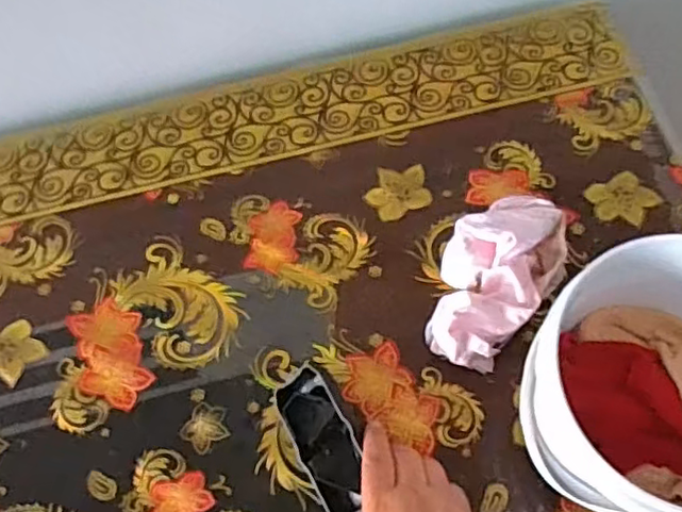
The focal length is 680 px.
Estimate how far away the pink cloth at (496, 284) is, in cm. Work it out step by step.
Opposite edges: (526, 195), (468, 369)
Real size: about 14.5 cm
Size in the image = sqrt((526 - 468)^2 + (369 - 195)^2) = 183 px
Distance from the camera = focal length * real size / size in the image = 680 * 14.5 / 183 = 53.9 cm
